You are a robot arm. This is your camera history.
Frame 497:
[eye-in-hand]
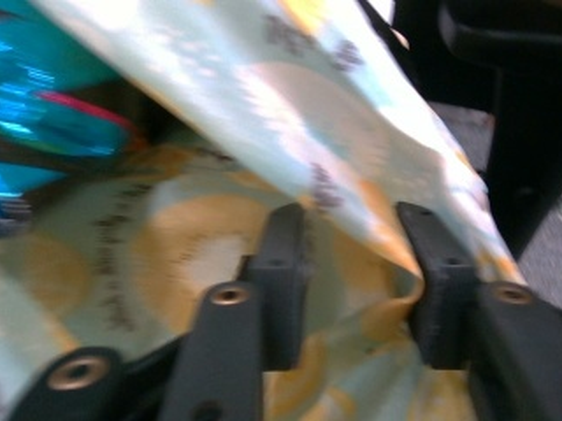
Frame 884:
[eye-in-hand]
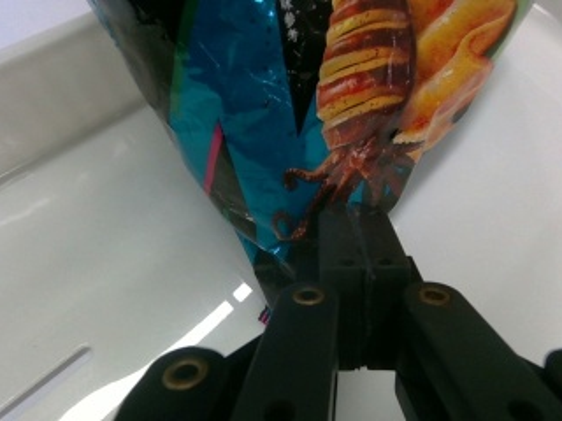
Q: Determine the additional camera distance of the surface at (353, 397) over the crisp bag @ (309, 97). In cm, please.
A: 3.3 centimetres
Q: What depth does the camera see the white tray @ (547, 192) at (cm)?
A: 14.9 centimetres
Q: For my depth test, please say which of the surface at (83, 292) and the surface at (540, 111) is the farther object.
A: The surface at (540, 111)
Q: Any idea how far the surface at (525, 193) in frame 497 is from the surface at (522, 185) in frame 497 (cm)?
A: 1.2 centimetres
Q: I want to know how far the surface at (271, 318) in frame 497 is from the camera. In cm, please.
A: 7.5 centimetres
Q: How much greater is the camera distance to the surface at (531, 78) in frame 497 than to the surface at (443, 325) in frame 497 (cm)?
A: 14.3 centimetres
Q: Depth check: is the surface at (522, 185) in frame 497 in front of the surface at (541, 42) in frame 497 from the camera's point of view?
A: No
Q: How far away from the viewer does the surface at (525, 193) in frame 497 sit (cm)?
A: 30.5 centimetres
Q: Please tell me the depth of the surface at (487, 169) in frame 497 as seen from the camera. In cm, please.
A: 30.1 centimetres
